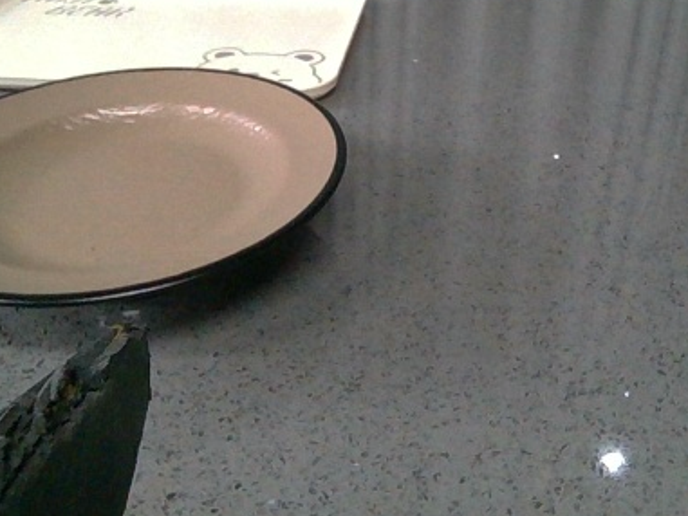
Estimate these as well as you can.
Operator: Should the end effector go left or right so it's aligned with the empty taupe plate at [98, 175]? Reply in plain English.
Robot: Left.
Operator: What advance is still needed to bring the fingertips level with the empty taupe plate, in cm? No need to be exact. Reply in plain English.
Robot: 27 centimetres ahead.
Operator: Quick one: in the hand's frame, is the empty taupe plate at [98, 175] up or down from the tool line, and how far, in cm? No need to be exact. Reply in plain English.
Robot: Go 13 centimetres down.
